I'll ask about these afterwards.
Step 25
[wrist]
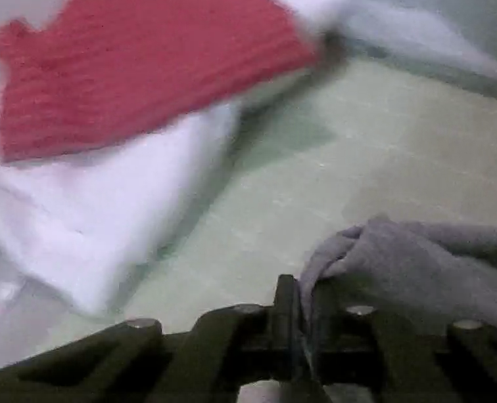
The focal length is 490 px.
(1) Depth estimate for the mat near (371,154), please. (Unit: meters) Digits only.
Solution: 0.365
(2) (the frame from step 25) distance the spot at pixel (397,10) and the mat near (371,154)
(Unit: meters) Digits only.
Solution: 0.159
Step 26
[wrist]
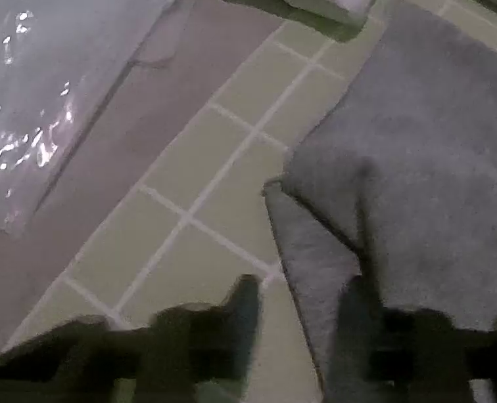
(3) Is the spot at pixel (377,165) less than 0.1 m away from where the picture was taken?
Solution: Nope
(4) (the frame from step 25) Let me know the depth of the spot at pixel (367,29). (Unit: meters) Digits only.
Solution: 0.461
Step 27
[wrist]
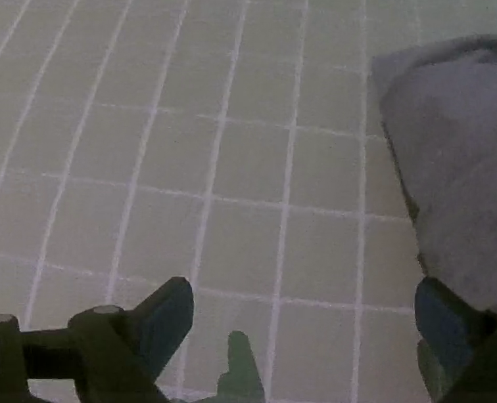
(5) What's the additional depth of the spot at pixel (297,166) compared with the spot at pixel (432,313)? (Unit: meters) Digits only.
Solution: 0.127
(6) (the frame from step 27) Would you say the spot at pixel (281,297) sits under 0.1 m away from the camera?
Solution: Nope
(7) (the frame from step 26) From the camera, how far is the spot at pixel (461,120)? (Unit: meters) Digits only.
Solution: 0.206
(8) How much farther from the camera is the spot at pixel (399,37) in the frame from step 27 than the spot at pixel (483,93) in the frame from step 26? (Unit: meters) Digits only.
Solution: 0.077
